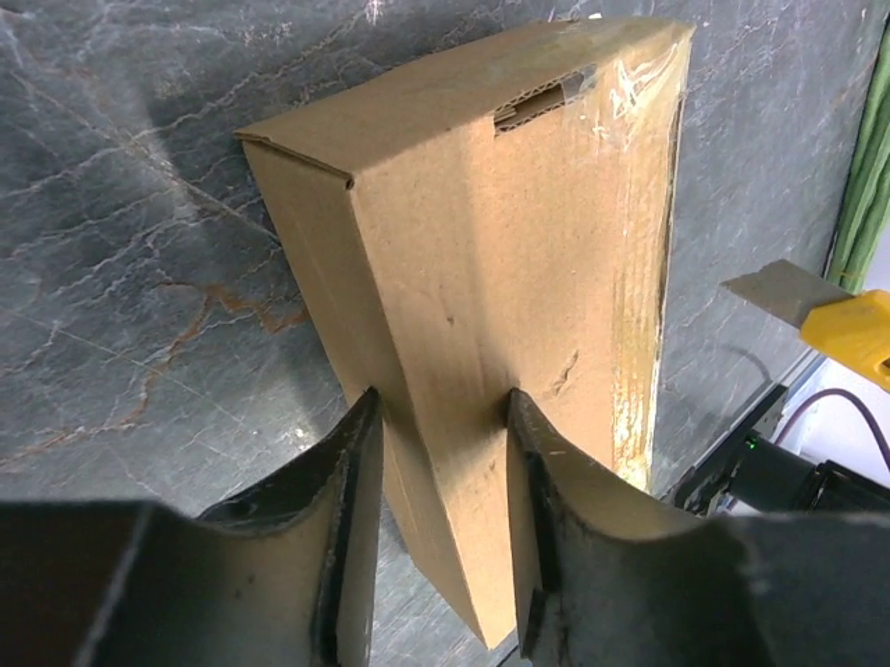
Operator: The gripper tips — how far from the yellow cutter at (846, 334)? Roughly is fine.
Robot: 4 inches
